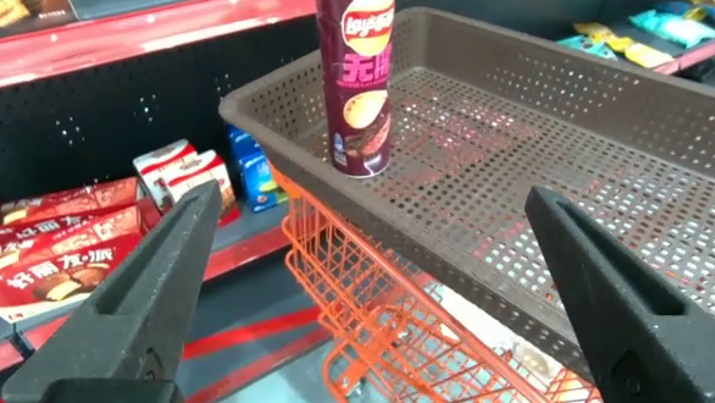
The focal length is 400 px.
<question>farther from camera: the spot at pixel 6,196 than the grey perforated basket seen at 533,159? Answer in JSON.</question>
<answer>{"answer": true}</answer>
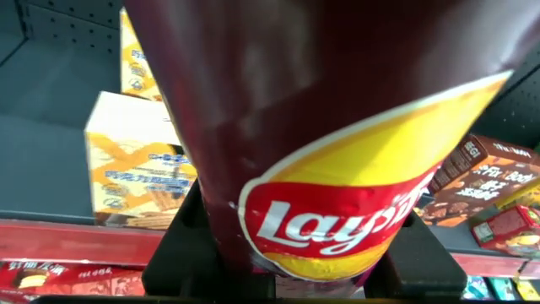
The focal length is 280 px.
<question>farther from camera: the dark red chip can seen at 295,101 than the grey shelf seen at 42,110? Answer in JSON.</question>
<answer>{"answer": false}</answer>
